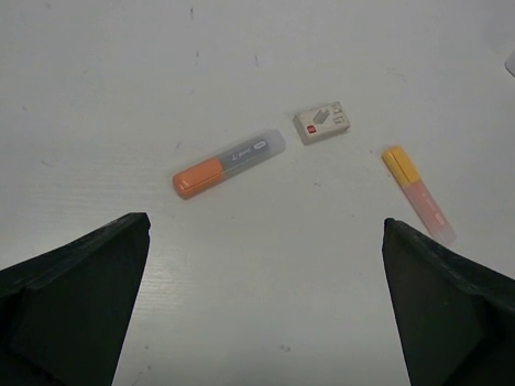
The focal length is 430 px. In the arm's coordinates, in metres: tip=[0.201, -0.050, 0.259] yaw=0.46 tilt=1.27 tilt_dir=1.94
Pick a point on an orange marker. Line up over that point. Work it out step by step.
Orange marker: pixel (266, 145)
Going straight down, the gripper lands at: (192, 298)
Offset right in the image: about 0.060 m
Offset up in the image: about 0.149 m
Image right, in the arm's axes = (cos(yaw), sin(yaw)) = (cos(0.46), sin(0.46)) = (0.896, 0.444)
Image up, in the arm's axes = (-sin(yaw), cos(yaw)) = (-0.444, 0.896)
Move = offset right * image right + offset up * image up = 0.060 * (0.896, 0.444) + 0.149 * (-0.444, 0.896) = (-0.012, 0.160) m
Target = tip + move = (0.201, -0.050) + (-0.012, 0.160) = (0.189, 0.110) m
Length of the move = sqrt((-0.012)^2 + 0.160^2) = 0.160 m
Lined up already (within 0.02 m)? 0.160 >= 0.02, so no
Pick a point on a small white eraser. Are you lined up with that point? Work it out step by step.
Small white eraser: pixel (326, 121)
Going straight down, the gripper lands at: (192, 298)
Offset right in the image: about 0.121 m
Offset up in the image: about 0.181 m
Image right, in the arm's axes = (cos(yaw), sin(yaw)) = (cos(0.46), sin(0.46)) = (0.896, 0.444)
Image up, in the arm's axes = (-sin(yaw), cos(yaw)) = (-0.444, 0.896)
Move = offset right * image right + offset up * image up = 0.121 * (0.896, 0.444) + 0.181 * (-0.444, 0.896) = (0.028, 0.216) m
Target = tip + move = (0.201, -0.050) + (0.028, 0.216) = (0.229, 0.166) m
Length of the move = sqrt(0.028^2 + 0.216^2) = 0.218 m
Lined up (within 0.02 m)? 0.218 >= 0.02, so no
